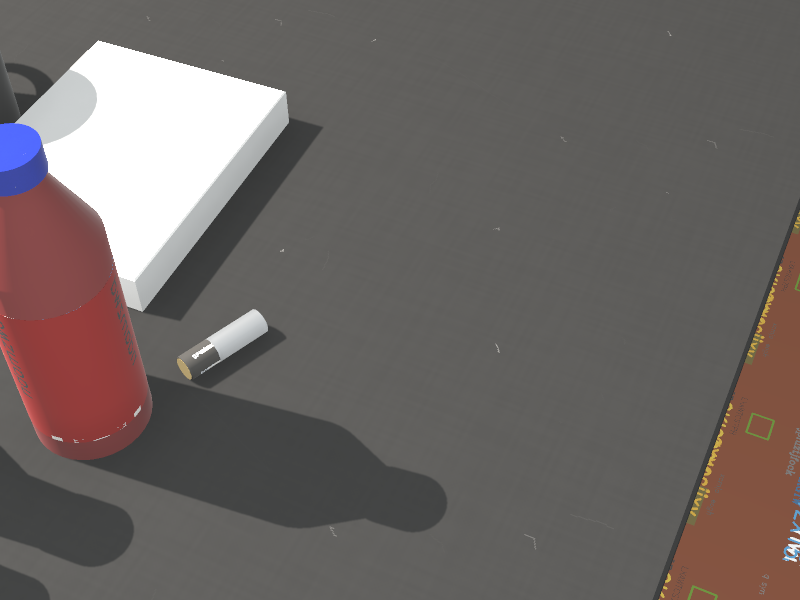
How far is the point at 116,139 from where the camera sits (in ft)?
2.32

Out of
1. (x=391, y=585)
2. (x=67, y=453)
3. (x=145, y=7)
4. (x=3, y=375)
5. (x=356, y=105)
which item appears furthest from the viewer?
(x=145, y=7)

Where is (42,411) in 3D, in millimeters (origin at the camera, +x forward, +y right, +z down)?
(558, -170, 53)

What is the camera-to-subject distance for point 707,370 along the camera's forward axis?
617mm

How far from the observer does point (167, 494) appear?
0.57 metres

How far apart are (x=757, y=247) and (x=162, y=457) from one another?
0.35 metres

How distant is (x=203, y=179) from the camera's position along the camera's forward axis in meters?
0.68

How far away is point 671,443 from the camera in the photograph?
0.59m

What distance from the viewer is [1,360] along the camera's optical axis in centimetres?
62.7

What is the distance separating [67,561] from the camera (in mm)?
546

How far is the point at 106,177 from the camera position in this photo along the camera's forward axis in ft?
2.25

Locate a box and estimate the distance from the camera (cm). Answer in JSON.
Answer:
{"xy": [153, 151], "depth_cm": 70.0}

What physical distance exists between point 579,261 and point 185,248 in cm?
22.6

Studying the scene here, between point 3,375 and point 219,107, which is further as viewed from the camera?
point 219,107

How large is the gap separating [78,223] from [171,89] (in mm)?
261

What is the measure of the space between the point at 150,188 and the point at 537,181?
0.23 metres

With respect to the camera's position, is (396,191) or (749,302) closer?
(749,302)

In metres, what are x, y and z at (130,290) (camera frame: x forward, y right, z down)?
(0.638, -0.146, -0.005)
